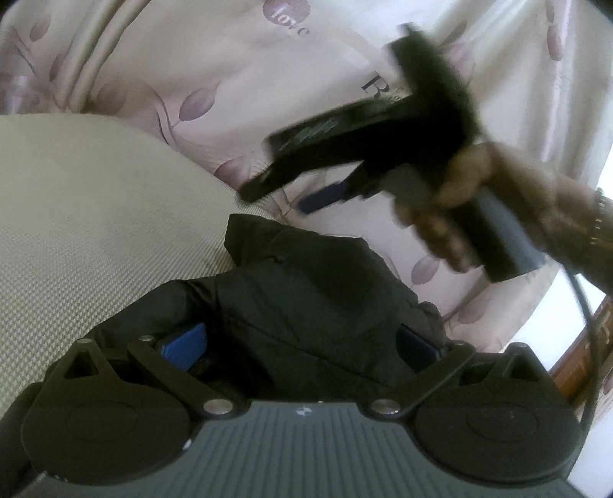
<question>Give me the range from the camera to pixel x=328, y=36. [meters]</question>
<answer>Roughly 0.363 meters from the viewpoint.</answer>
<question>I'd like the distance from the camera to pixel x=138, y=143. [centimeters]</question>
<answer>Roughly 36.2 centimeters from the viewpoint.</answer>
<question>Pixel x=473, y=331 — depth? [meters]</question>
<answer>Roughly 0.565 meters from the viewpoint.</answer>
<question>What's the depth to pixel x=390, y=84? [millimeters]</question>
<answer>Roughly 400 millimeters.</answer>
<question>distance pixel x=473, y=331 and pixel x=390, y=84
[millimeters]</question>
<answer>My estimate is 550 millimeters.</answer>
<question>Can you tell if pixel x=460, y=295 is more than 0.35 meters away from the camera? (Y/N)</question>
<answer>Y</answer>
